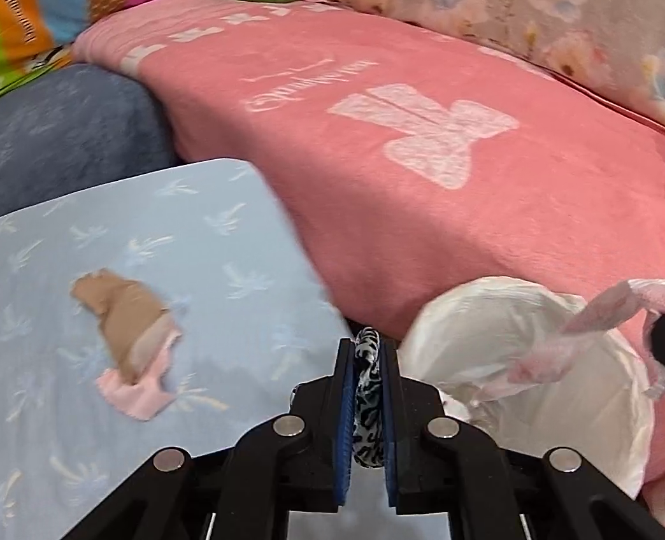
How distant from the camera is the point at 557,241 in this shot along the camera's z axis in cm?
37.8

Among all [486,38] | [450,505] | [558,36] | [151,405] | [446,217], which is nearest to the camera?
[450,505]

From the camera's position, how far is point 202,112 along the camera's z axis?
0.56 metres

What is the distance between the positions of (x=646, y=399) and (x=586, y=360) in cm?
8.8

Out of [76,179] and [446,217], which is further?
[76,179]

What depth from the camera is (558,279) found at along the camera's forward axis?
1.146ft

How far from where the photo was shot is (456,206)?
1.304 ft

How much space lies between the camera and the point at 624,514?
42 millimetres

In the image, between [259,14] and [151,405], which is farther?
[259,14]

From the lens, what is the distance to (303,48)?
67.4cm

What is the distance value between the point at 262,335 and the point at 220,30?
2.344 ft

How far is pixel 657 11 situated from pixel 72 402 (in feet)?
3.70

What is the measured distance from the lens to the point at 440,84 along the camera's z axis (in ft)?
1.99

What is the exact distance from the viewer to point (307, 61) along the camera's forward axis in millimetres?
626

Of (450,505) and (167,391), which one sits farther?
(167,391)

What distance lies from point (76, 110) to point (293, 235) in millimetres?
551

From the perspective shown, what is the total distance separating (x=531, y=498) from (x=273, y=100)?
1.764ft

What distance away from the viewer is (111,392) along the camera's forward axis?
263 mm

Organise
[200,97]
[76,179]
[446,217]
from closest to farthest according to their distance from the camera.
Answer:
[446,217] < [200,97] < [76,179]

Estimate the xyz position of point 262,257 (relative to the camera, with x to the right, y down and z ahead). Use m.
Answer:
(-0.069, -0.012, 0.382)

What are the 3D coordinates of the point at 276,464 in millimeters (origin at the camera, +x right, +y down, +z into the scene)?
(-12, 38, 69)

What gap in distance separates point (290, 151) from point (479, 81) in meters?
0.42

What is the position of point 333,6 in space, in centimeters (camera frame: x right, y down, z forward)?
(-1.5, -78.4, 98.2)
